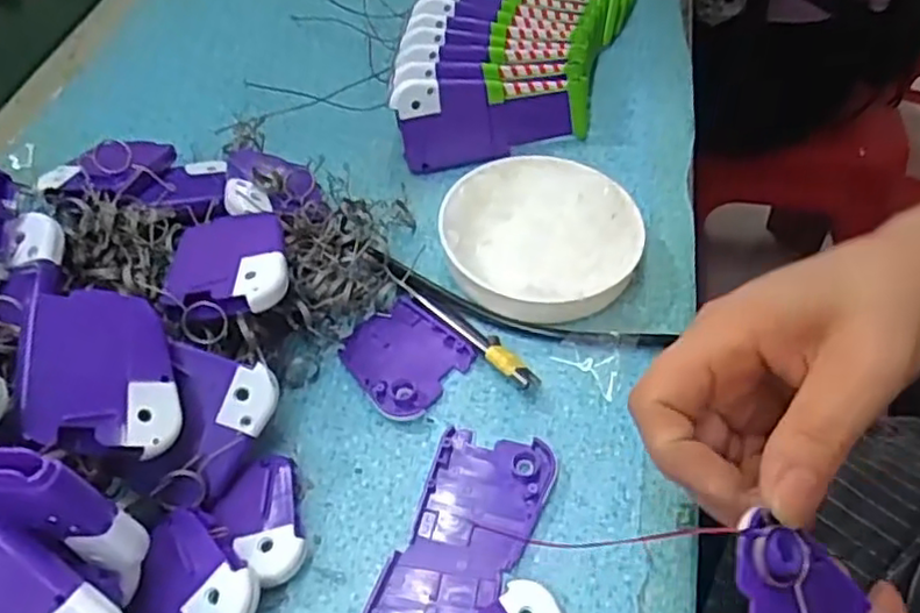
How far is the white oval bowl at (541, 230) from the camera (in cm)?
39.5
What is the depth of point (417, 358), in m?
0.360
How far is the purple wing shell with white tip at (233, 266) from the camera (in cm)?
33.8
